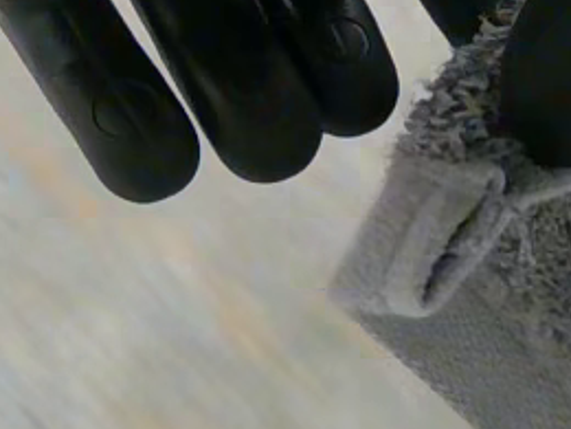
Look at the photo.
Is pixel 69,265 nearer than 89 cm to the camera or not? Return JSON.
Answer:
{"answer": true}
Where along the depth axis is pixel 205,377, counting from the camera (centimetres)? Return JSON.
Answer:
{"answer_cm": 54.6}
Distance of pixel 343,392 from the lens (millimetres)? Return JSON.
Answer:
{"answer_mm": 533}
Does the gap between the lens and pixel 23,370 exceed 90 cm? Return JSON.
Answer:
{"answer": false}
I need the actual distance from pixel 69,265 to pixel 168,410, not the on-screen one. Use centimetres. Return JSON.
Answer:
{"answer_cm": 11.0}
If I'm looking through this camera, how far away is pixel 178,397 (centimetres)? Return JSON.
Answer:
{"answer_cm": 54.8}
